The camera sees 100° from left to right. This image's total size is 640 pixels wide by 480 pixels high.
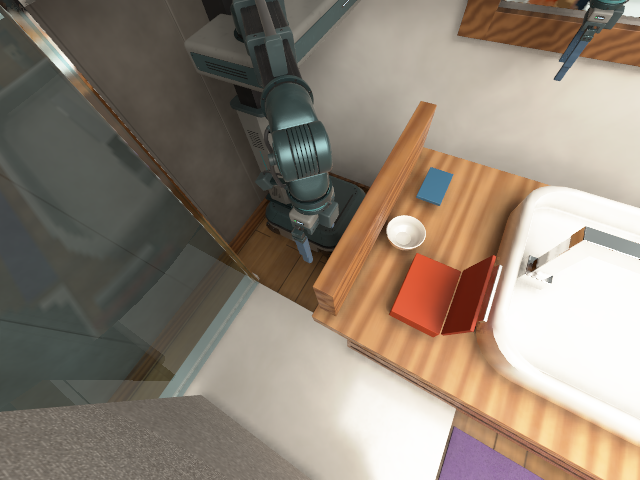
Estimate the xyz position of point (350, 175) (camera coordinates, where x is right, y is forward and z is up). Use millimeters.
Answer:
(213, 1880, 450)

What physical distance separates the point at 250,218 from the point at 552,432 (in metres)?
1.687

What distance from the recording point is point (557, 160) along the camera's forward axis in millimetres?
1118

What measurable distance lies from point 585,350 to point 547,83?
873 millimetres

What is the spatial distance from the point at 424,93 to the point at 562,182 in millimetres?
721

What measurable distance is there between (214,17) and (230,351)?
4.846 ft

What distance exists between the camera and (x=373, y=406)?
1319 millimetres

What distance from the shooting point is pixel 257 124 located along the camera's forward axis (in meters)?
1.130

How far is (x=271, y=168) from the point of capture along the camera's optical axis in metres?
0.347

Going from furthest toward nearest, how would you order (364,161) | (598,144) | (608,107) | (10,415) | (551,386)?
1. (364,161)
2. (598,144)
3. (608,107)
4. (10,415)
5. (551,386)

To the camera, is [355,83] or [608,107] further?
[355,83]

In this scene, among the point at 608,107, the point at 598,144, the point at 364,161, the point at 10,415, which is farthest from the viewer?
the point at 364,161

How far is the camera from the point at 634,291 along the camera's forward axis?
66.4 centimetres

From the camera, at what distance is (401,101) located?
4.103 feet

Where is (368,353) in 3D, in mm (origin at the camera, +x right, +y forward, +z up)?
(224, 1246, -525)

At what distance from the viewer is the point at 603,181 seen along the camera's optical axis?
1.095 meters

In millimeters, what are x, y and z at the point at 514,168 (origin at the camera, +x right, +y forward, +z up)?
(895, 1240, 329)

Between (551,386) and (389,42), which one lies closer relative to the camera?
(551,386)

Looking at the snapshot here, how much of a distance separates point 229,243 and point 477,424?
1658mm

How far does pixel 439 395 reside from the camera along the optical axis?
1195mm

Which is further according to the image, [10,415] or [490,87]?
[490,87]

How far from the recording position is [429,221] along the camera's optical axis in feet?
2.742

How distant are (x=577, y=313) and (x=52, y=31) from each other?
1501mm
